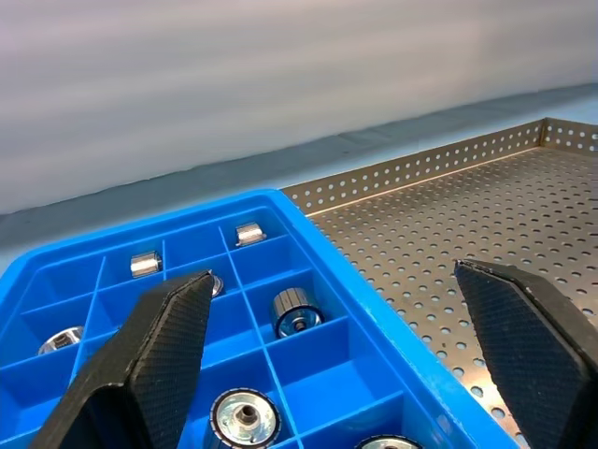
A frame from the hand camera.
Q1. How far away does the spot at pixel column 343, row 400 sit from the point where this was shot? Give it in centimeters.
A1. roughly 21.5 cm

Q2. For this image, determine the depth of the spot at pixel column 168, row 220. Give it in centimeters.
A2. roughly 34.8 cm

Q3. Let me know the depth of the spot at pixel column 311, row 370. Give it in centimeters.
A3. roughly 23.1 cm

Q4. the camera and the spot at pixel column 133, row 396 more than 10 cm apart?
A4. no

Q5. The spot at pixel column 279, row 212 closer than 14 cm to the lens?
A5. no

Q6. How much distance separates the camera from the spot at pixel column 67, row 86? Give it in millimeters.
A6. roughly 558 mm

